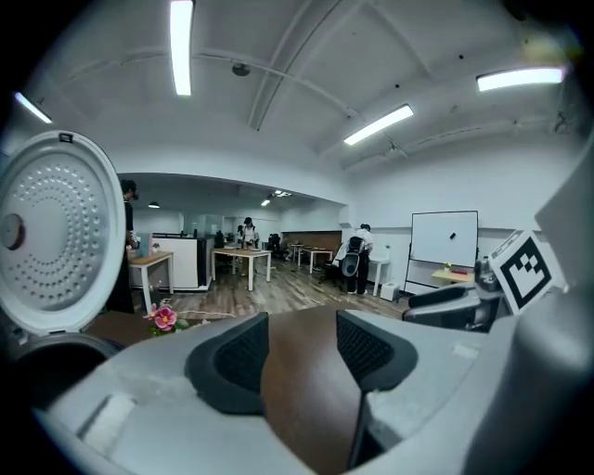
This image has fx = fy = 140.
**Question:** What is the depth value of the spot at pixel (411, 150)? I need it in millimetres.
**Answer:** That's 2165 millimetres.

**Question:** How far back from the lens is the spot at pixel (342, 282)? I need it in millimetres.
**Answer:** Roughly 3411 millimetres from the viewpoint.

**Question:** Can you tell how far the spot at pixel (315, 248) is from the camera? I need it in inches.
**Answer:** 200.9 inches or so.

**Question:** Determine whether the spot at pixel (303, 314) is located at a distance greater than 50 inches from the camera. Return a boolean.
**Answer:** False

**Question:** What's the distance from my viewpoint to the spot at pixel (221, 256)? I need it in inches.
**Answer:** Around 145.8 inches.

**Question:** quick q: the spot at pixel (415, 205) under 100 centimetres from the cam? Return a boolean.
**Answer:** False

